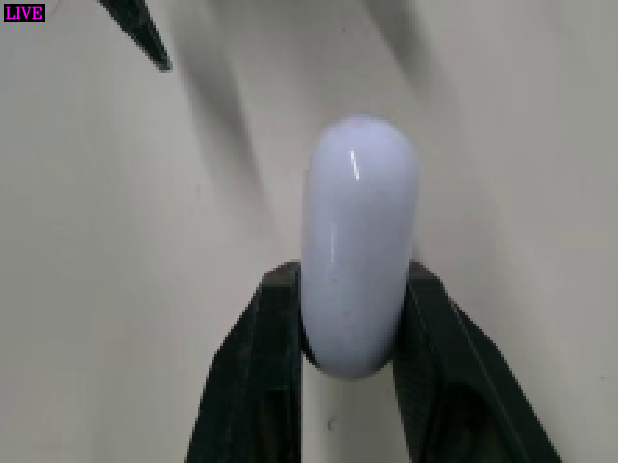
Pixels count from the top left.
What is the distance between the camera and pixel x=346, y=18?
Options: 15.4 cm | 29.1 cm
15.4 cm

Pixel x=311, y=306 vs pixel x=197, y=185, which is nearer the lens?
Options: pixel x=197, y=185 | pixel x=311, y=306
pixel x=311, y=306

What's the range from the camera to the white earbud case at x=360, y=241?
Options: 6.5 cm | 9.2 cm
6.5 cm

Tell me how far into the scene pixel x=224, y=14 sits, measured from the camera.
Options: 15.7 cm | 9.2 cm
15.7 cm

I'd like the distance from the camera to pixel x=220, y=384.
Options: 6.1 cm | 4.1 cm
6.1 cm

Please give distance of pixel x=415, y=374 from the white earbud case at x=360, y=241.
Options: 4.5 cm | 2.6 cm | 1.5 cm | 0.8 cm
2.6 cm

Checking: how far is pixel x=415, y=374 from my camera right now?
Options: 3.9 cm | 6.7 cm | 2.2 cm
6.7 cm

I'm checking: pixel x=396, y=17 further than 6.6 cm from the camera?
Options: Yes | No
Yes

